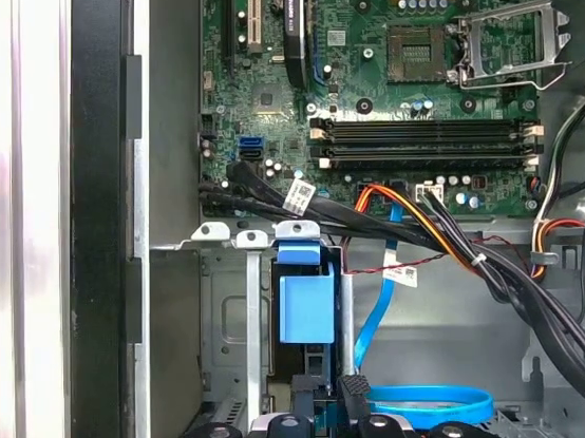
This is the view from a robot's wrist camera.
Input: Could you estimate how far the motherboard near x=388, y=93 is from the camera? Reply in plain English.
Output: The range from the camera to the motherboard near x=388, y=93 is 30.8cm.
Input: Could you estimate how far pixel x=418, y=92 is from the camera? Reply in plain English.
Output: The range from the camera to pixel x=418, y=92 is 30.7cm.
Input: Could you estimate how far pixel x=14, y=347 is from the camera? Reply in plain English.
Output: The range from the camera to pixel x=14, y=347 is 33.3cm.
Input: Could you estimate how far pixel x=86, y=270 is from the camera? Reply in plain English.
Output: The range from the camera to pixel x=86, y=270 is 15.1cm.
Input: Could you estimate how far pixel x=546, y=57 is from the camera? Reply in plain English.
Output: The range from the camera to pixel x=546, y=57 is 28.0cm.
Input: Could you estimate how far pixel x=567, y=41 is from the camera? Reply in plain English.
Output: The range from the camera to pixel x=567, y=41 is 27.6cm.
